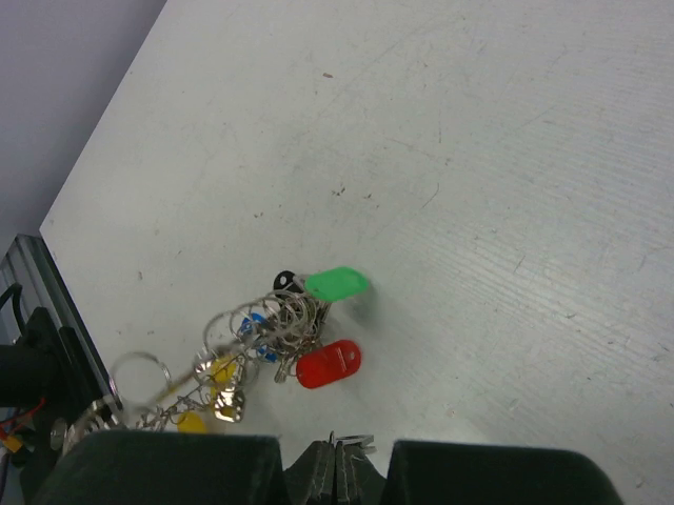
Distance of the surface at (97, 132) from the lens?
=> About 54.5 cm from the camera.
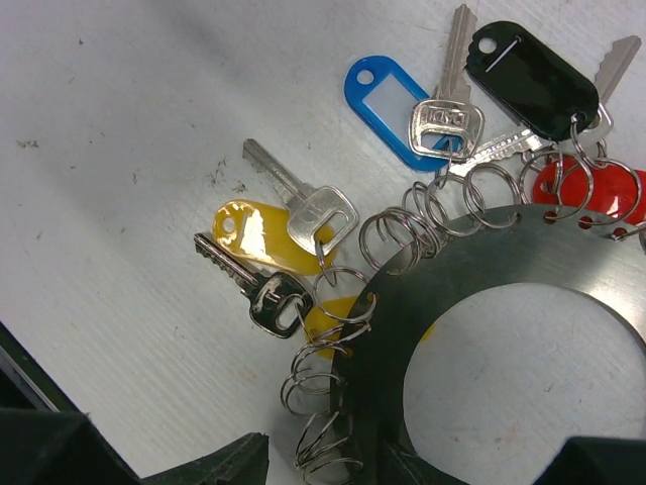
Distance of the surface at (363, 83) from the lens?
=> About 13.2 cm from the camera.
